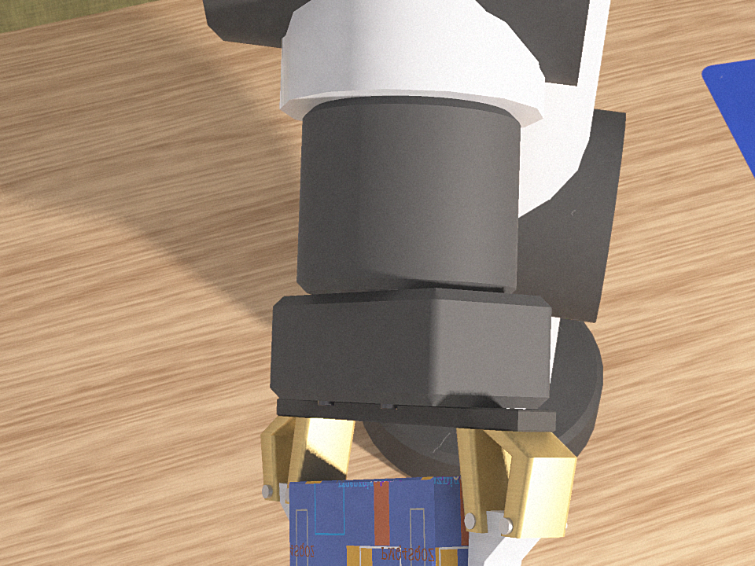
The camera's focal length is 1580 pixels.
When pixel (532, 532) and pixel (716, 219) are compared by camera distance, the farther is pixel (716, 219).
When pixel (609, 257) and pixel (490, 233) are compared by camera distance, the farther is pixel (609, 257).
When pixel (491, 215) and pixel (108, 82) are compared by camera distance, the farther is pixel (108, 82).
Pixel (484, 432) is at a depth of 443 millimeters.
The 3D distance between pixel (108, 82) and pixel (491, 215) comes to 675 millimeters.
